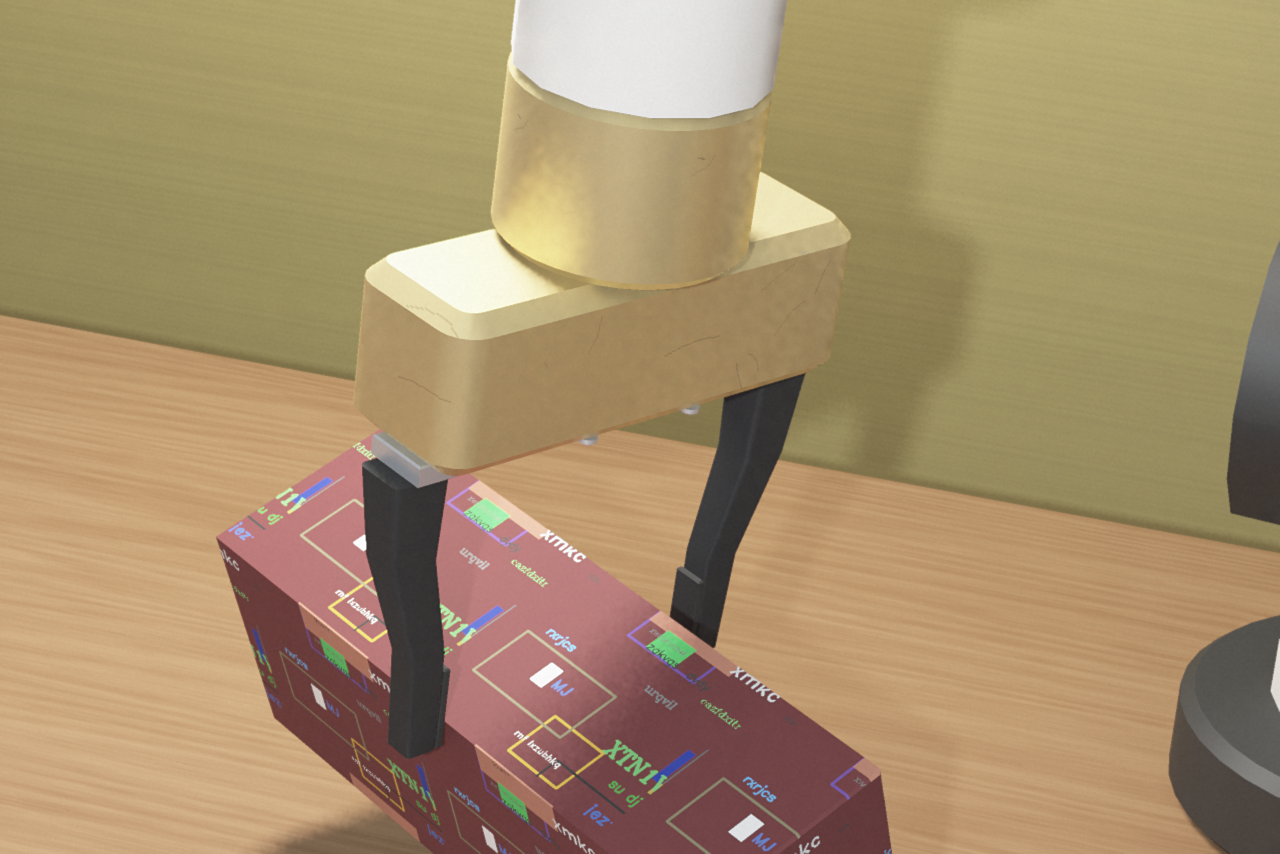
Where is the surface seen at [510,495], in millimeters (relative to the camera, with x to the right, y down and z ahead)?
(-47, 25, 1155)

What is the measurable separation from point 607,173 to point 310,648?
0.193 metres

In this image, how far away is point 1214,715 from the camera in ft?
3.191

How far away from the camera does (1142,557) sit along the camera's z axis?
114.2cm

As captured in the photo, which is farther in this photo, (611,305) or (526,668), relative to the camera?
(526,668)

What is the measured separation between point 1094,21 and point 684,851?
0.582 metres

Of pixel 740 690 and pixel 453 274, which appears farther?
pixel 740 690

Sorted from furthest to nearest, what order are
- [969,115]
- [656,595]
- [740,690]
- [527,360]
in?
1. [969,115]
2. [656,595]
3. [740,690]
4. [527,360]

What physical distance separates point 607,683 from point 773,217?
0.418 ft

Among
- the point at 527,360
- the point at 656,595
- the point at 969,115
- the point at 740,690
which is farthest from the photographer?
the point at 969,115

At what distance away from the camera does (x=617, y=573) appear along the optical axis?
1106 mm

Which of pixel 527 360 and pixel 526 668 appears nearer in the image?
pixel 527 360

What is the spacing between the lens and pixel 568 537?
3.701 ft

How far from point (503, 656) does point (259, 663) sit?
0.365 ft

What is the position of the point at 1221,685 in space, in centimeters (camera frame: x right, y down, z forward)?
(18.2, 8.1, 99.0)

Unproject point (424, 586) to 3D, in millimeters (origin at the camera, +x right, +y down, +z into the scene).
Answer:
(-53, 40, 786)

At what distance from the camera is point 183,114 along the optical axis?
139.8 centimetres

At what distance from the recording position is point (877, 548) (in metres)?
1.135

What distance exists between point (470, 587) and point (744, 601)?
25.5cm

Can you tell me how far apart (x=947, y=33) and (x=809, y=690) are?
1.149 feet

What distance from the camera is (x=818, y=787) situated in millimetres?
781

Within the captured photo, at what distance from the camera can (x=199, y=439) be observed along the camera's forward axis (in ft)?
3.874

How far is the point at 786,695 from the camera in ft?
3.402
